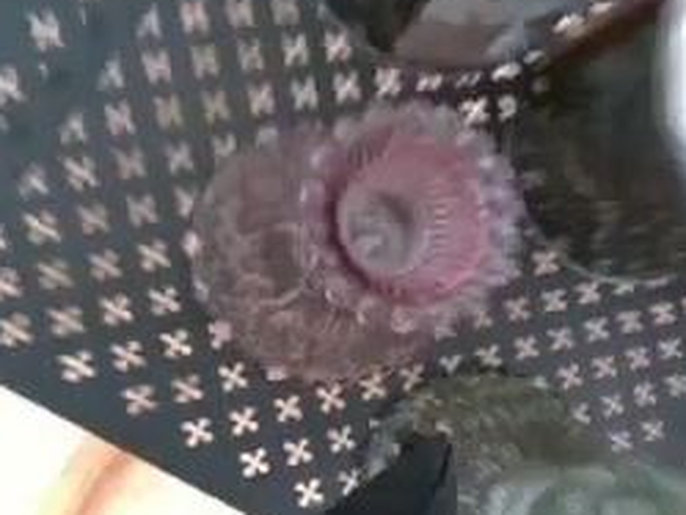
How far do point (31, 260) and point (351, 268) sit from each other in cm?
10.2

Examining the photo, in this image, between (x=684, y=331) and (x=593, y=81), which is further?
(x=684, y=331)

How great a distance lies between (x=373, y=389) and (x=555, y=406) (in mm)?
49

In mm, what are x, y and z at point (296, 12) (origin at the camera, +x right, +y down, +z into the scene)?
(-11, -63, 246)

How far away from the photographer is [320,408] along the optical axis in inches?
9.40

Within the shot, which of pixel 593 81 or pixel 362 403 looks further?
pixel 362 403

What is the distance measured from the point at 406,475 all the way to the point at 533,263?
16.8 centimetres

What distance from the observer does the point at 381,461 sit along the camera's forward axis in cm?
23.9

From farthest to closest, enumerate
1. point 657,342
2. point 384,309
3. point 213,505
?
point 213,505, point 657,342, point 384,309

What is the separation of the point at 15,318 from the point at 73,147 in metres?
0.043

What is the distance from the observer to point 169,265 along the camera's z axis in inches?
9.29

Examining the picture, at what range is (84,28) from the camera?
238 millimetres

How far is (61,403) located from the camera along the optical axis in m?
0.229

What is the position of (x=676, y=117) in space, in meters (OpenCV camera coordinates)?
(0.065, -0.028, 0.168)

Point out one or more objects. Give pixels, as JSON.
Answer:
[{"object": "pinkish glass cup", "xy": [362, 240]}]

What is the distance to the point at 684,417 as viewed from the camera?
25.6 cm

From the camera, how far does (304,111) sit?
24.4 centimetres

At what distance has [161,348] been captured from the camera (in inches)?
9.21
